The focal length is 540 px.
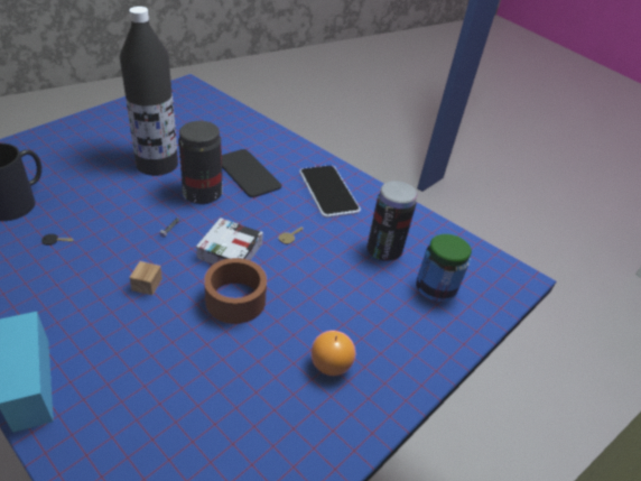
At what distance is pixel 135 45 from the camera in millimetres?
912

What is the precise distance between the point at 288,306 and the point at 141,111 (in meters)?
0.462

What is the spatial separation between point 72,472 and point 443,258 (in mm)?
584

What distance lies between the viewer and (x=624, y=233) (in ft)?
7.834

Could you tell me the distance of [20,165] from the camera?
903 mm

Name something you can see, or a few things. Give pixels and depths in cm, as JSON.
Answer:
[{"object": "block", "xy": [24, 372], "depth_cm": 63.1}, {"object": "phone", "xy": [249, 173], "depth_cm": 109.7}, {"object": "bottle", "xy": [148, 96], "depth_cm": 96.1}]

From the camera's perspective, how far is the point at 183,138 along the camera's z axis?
0.931m

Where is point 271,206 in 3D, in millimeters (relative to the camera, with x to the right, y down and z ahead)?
(-95, -65, 1035)

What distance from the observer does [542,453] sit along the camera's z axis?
5.178ft

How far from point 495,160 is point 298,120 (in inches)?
39.33

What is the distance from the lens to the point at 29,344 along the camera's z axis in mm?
662

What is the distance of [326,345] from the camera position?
2.404 ft

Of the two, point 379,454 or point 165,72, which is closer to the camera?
point 379,454

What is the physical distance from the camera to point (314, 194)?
1064 millimetres

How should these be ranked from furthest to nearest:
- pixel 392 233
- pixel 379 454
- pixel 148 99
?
pixel 148 99 → pixel 392 233 → pixel 379 454

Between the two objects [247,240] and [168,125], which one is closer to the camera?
[247,240]

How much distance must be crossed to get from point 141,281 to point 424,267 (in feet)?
1.457

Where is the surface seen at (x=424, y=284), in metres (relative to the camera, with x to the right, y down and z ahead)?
(0.163, 0.070, 0.881)
